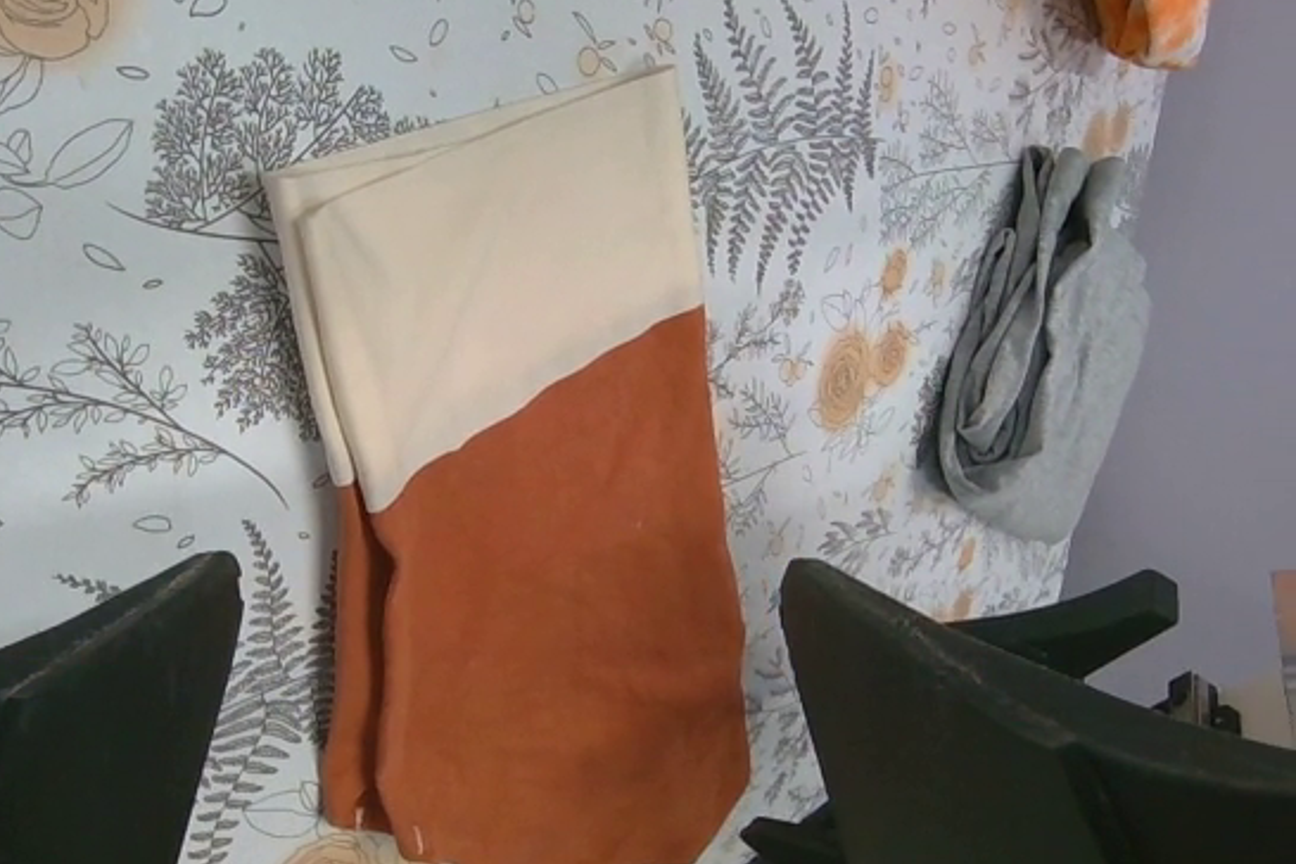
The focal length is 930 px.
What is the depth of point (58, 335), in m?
0.187
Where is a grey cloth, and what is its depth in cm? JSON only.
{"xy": [1050, 342], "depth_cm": 45.2}
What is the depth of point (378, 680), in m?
0.253
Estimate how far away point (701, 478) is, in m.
0.335
